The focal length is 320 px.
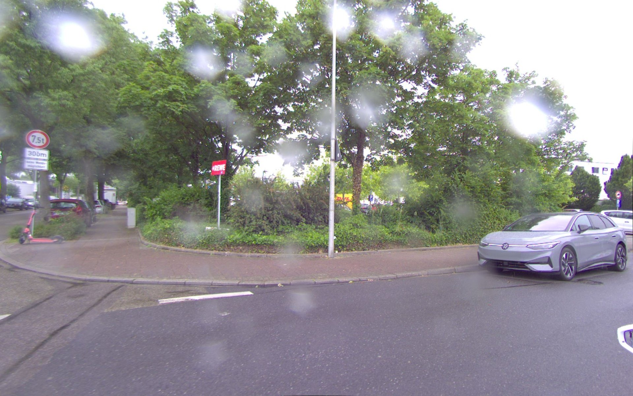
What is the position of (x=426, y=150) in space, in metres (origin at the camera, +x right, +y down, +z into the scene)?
(5.10, -2.25, 15.38)

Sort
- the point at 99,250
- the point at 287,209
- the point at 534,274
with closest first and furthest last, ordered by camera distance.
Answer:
the point at 534,274, the point at 99,250, the point at 287,209

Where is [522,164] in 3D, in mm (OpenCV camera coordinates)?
(8456, -1451, 13491)

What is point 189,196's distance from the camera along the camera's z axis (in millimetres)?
14217

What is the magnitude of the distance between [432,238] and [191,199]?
9.87m

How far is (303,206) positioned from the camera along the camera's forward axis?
11.4 m

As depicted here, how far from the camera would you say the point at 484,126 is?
13921 mm

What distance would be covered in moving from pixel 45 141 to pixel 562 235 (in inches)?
671

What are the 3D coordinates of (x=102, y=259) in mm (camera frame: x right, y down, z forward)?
(-5116, 1334, 7655)

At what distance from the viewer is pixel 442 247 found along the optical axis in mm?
11191

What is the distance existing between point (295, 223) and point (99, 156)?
31503mm

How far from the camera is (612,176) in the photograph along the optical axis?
59.7m

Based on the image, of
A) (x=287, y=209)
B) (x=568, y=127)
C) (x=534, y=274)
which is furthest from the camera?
(x=568, y=127)

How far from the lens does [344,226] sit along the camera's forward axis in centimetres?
957

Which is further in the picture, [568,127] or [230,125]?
[568,127]

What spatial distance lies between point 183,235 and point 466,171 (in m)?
9.95

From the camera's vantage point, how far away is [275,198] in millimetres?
10325

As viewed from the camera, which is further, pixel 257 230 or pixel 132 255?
pixel 257 230

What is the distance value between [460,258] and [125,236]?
10741 millimetres

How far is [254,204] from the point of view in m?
10.4

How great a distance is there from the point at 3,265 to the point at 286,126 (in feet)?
36.2

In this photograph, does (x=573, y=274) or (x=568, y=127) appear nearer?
(x=573, y=274)

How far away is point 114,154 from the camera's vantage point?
3378cm
